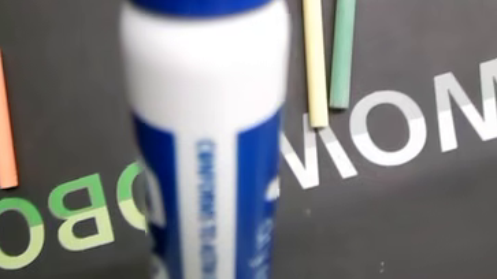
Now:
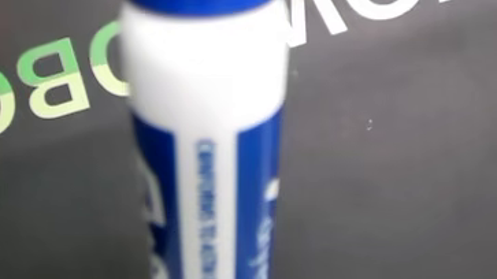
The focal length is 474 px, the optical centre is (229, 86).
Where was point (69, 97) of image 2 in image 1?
[95, 231]
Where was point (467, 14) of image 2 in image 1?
[468, 163]
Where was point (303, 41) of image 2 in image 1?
[315, 183]
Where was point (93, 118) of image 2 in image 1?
[117, 251]
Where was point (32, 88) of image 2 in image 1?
[61, 220]
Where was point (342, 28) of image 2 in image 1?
[353, 172]
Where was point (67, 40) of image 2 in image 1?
[96, 176]
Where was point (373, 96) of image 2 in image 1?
[382, 239]
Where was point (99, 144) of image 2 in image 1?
[121, 277]
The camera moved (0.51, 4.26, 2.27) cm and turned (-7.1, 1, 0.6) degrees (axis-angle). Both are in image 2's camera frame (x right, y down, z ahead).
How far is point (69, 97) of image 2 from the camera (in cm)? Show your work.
In image 1: (95, 231)
Lens distortion: small
With the camera's turn undone = (95, 231) rotated by (7.1, -1, -0.6) degrees = (91, 171)
Shift in y = 171 - 97 = 74 px
Pixels from centre = 171 - 86 = 85 px
Depth = (focal length · move down - pixels from centre · move ahead) / shift = (474 · 4.26 - 85 · 2.27) / 74 = (2019.24 - 192.95) / 74 = 1826.29 / 74 = 24.7 cm
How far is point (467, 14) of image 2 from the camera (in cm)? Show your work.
In image 1: (468, 163)
Lens distortion: small
With the camera's turn undone = (468, 163) rotated by (7.1, -1, -0.6) degrees = (455, 101)
Shift in y = 101 - 14 = 87 px
Pixels from centre = 101 - 86 = 15 px
Depth = (focal length · move down - pixels from centre · move ahead) / shift = (474 · 4.26 - 15 · 2.27) / 87 = (2019.24 - 34.05) / 87 = 1985.19 / 87 = 22.8 cm
